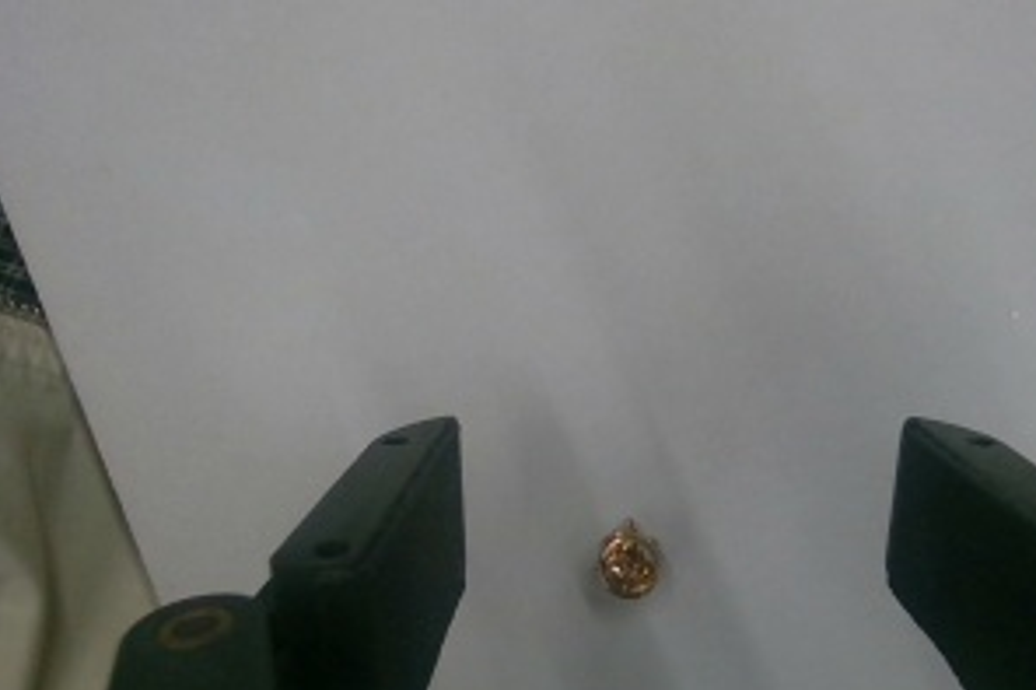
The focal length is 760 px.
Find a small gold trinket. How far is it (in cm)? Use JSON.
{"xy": [628, 562], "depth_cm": 14.0}
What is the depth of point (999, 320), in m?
0.152
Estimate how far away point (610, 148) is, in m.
0.150
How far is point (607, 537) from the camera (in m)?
0.141
